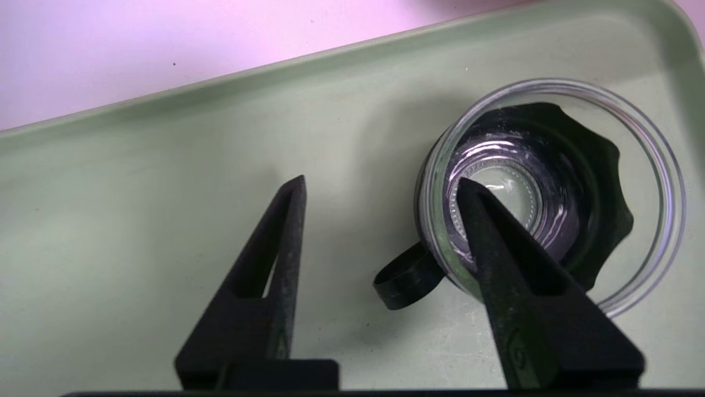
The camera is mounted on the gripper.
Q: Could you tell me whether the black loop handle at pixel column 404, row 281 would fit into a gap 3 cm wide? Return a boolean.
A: true
